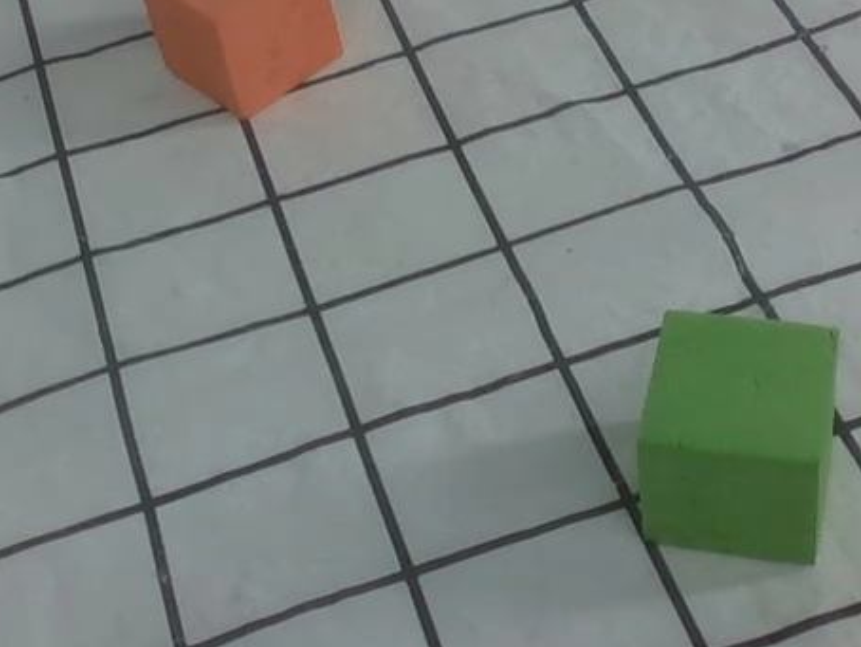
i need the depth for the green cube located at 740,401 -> about 329 mm
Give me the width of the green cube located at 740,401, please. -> about 35 mm
